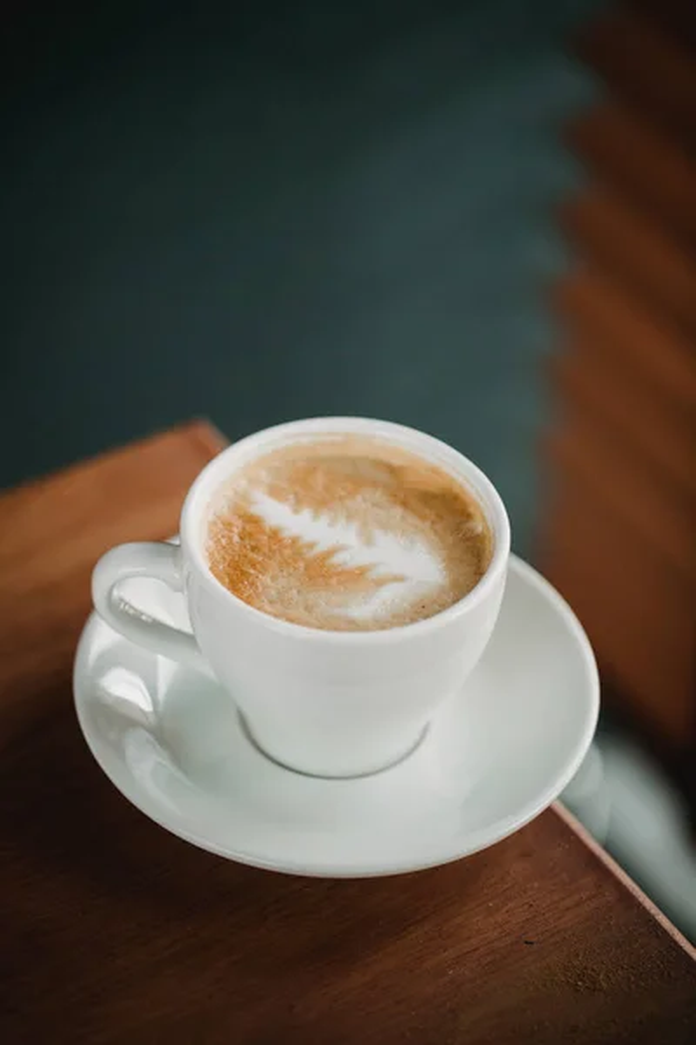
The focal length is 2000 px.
Question: Before I go further, how long is the rim of cup located at (347, 427) in cm?
Answer: 9.1cm

Question: How wide should I open the fingers to get around the white saucer located at (362, 814) in cm?
Answer: 13.3cm

Question: Tell me if the white ceramic cup located at (298, 662) would slide into a 20cm opening without touching the sides. Write 1 for yes and 0 for no.
Answer: 1

Question: Can the hand, opened 1cm, get around the coffee cup handle located at (131, 613)? Write 1 for yes and 0 for no.
Answer: 0

Question: Width of the saucer rim located at (381, 868) please. In cm, please.
Answer: 12.3cm

Question: distance from camera to the coffee cup handle located at (131, 613) in cm?
Answer: 54.5cm

